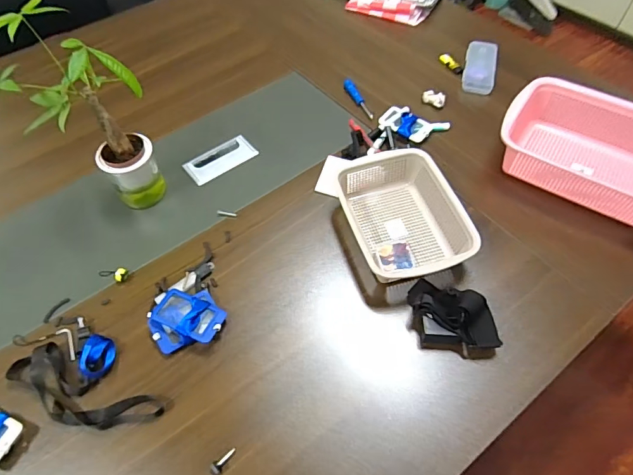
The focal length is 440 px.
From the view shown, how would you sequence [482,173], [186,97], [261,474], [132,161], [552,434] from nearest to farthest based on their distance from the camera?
[261,474] → [132,161] → [482,173] → [186,97] → [552,434]

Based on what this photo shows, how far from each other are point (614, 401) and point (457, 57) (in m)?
1.050

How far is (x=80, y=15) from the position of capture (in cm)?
144.1

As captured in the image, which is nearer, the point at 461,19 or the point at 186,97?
the point at 186,97

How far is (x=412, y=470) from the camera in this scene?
60.9 cm

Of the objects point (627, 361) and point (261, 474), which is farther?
point (627, 361)

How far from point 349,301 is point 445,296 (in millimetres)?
161

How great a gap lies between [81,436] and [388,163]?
0.696 m

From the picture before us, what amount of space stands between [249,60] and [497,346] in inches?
35.50

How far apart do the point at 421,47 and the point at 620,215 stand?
627 millimetres

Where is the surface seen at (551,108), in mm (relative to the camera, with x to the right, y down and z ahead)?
(503, -276, 957)

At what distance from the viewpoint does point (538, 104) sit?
37.91 inches

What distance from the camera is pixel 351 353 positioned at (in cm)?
70.9

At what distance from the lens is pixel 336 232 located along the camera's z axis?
33.14 inches

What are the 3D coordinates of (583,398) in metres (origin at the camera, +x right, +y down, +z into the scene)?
(0.755, 0.454, 1.265)

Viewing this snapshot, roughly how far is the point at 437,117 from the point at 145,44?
80.9 cm

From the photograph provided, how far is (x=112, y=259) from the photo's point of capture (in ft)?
2.922

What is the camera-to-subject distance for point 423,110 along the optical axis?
1.014 m

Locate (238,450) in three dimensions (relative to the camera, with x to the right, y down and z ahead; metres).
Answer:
(-0.113, 0.306, 0.625)

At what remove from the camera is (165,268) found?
79.2cm

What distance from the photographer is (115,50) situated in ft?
3.820

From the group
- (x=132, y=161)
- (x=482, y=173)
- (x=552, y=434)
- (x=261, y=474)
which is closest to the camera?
(x=261, y=474)
